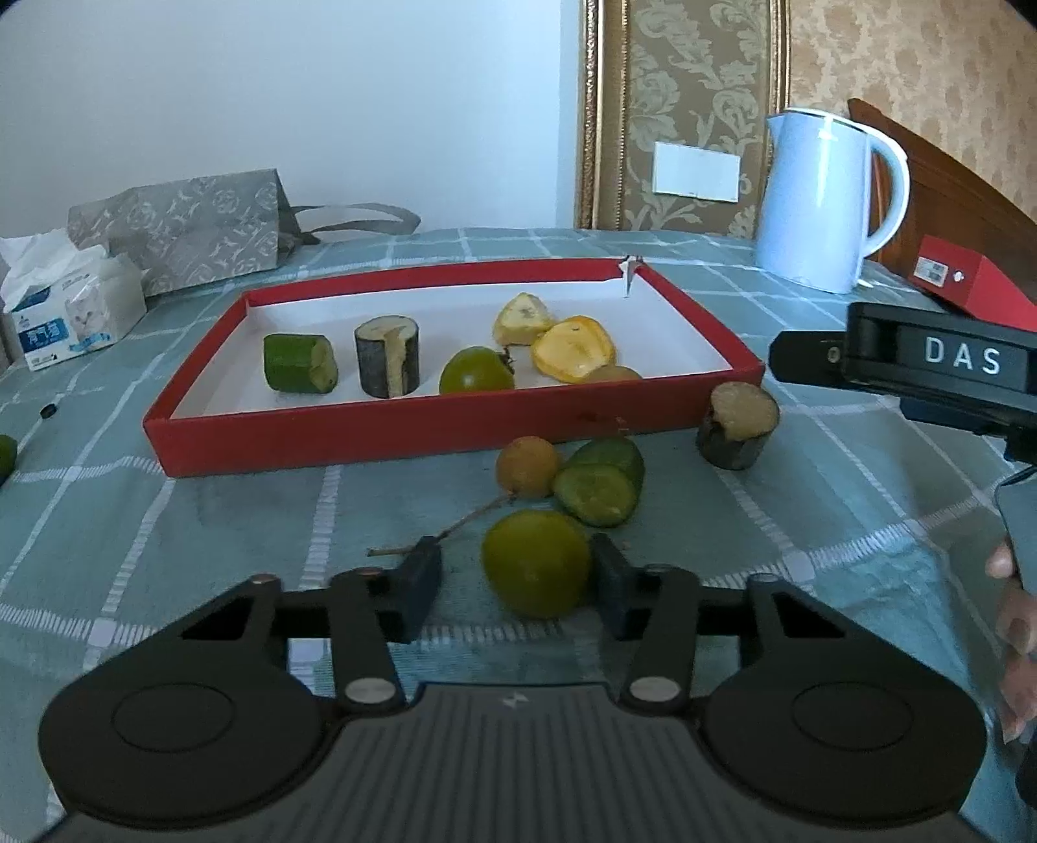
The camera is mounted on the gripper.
> When the red tray at column 214, row 419 is moved to the round green fruit at column 535, row 551, does it go right or left in the photo?
[A] left
[B] right
[B] right
> In the camera view, which way is the red tray at column 214, row 419 from the small brown fruit at column 527, row 463: left or right?
[A] left
[B] right
[A] left
> Please state whether the green tomato at column 473, row 370 is down or up from the round green fruit at column 535, row 551 in the image frame.
[A] down
[B] up
[B] up
> Image-space vertical direction of the round green fruit at column 535, row 551 relative to the red tray at column 214, row 419: up or down?
[A] up
[B] down
[B] down
> what move in the camera's directions, left/right, up/down and forward/back, gets the green tomato at column 473, row 370 to where the small brown fruit at column 527, row 463 is?
[A] right by 1.0 inches / up by 1.6 inches / back by 1.6 inches
[B] left by 1.0 inches / up by 1.6 inches / back by 1.6 inches
[C] right by 1.0 inches / down by 1.6 inches / back by 1.6 inches
[D] left by 1.0 inches / down by 1.6 inches / back by 1.6 inches
[C] right by 1.0 inches / down by 1.6 inches / back by 1.6 inches
> Using the round green fruit at column 535, row 551 as the baseline, is the green tomato at column 473, row 370 closer to the camera or farther from it?
[A] closer
[B] farther
[B] farther
> So the gripper opens to 2 inches. Is the small brown fruit at column 527, row 463 narrow enough for it?
[A] No
[B] Yes
[B] Yes
